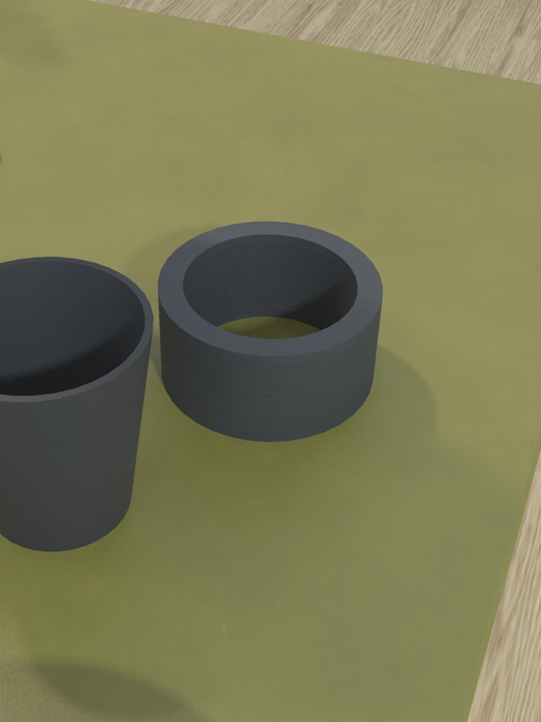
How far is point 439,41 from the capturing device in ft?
8.89

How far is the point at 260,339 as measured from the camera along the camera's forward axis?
469mm

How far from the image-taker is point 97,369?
457 mm

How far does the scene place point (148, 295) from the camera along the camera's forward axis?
1.867 ft

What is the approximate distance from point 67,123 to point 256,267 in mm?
221

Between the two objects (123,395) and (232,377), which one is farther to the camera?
(232,377)

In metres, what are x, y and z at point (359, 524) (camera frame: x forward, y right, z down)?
(0.458, 0.036, 0.065)

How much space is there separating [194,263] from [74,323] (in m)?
0.08

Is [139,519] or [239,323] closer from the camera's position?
[139,519]

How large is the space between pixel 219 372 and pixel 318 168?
0.755 ft

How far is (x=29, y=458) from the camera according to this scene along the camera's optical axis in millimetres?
399

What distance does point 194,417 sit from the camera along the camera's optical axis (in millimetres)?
499

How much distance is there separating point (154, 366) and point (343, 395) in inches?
3.66

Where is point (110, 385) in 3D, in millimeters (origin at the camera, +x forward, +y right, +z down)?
(388, -54, 8)

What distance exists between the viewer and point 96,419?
15.54 inches

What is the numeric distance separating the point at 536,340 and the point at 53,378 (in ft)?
0.76

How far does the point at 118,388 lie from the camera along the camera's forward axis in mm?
393

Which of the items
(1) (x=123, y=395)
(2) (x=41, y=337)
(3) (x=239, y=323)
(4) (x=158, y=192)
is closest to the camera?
(1) (x=123, y=395)

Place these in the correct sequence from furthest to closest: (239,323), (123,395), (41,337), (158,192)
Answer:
(158,192) → (239,323) → (41,337) → (123,395)

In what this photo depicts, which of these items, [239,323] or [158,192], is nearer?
[239,323]

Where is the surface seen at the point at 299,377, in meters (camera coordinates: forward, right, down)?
(0.471, 0.012, 0.007)

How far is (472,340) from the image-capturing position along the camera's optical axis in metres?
0.55

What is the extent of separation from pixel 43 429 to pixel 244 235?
173 mm
